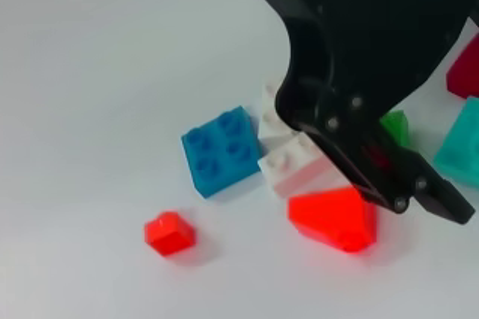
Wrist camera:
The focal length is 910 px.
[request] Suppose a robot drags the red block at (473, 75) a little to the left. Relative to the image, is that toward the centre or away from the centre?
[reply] toward the centre
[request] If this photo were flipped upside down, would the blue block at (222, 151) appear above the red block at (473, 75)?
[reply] yes
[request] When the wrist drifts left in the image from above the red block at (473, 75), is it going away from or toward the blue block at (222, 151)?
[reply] toward
